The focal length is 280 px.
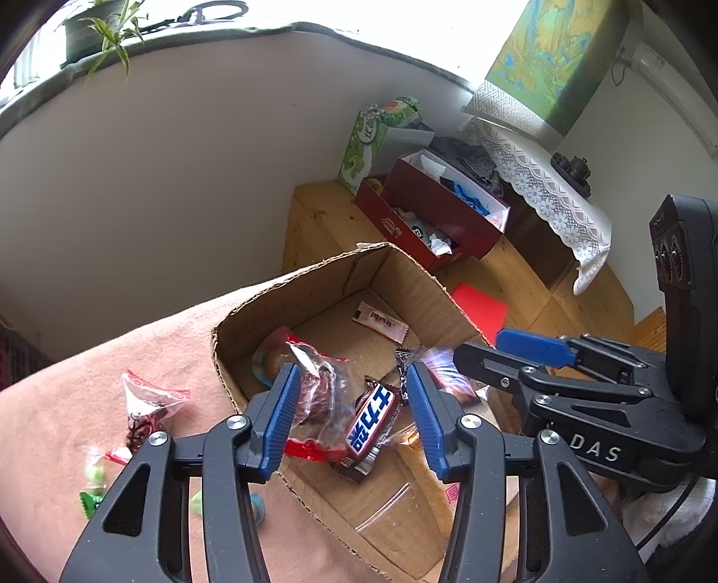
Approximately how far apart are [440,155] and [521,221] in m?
0.660

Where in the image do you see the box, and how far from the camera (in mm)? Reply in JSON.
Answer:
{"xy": [314, 287], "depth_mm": 209}

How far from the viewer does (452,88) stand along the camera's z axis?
66.0cm

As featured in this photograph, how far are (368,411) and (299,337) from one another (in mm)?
83

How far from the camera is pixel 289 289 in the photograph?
0.613 feet

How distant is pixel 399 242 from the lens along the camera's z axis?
0.672 metres

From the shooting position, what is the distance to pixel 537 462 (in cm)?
5.6

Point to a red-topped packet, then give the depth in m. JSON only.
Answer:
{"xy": [146, 402], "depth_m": 0.141}

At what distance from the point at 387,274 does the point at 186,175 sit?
527 mm

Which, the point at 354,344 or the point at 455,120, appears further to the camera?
the point at 455,120

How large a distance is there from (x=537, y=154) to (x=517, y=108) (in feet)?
0.733

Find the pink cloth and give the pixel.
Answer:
[112, 359]

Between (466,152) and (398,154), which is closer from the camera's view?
(398,154)

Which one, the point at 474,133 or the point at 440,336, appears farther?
the point at 474,133

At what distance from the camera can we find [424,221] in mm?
672

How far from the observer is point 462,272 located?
0.730m

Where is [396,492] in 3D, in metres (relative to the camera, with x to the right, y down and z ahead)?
(0.034, 0.151, 0.173)

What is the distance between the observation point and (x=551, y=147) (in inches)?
52.15

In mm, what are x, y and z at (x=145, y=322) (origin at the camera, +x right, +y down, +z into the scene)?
(-715, 85, 751)

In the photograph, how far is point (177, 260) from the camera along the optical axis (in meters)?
0.665
